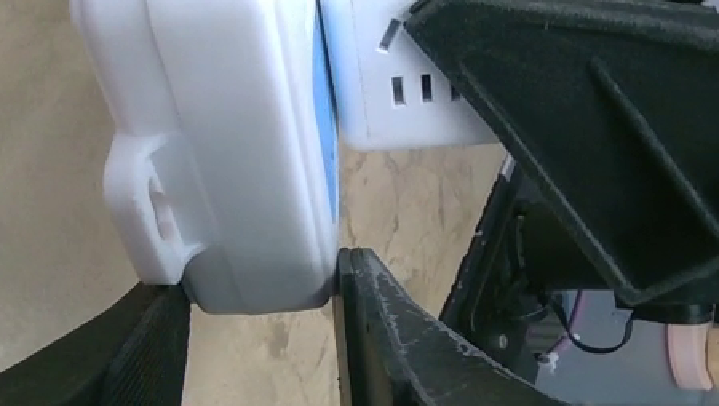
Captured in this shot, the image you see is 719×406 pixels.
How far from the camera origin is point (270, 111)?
101 mm

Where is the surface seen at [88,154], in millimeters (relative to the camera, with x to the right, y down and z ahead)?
(-97, -17, 238)

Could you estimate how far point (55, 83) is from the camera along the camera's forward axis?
22.8 cm

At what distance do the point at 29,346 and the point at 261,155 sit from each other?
15.4 centimetres

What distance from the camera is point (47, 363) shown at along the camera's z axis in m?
0.088

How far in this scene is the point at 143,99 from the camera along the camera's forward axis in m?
0.099

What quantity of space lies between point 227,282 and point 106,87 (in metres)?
0.041

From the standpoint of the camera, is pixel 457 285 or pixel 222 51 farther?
pixel 457 285

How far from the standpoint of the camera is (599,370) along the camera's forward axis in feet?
2.131

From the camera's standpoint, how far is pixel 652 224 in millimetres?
153

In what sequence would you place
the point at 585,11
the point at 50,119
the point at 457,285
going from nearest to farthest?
the point at 585,11 < the point at 50,119 < the point at 457,285

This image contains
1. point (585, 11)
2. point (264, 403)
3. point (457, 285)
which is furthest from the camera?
point (457, 285)

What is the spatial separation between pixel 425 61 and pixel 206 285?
64 millimetres

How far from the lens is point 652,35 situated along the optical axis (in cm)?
12.9

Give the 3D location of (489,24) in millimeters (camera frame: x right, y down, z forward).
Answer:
(25, -34, 131)

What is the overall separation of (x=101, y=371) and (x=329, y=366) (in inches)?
10.45

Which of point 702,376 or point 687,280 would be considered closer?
point 687,280

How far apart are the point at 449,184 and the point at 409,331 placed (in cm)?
35.8

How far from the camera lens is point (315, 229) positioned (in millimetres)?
117

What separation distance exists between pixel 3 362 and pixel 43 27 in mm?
111

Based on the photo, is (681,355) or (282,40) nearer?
(282,40)

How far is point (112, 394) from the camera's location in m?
0.081

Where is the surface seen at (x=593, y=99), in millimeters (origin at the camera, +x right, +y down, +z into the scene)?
(46, -21, 138)
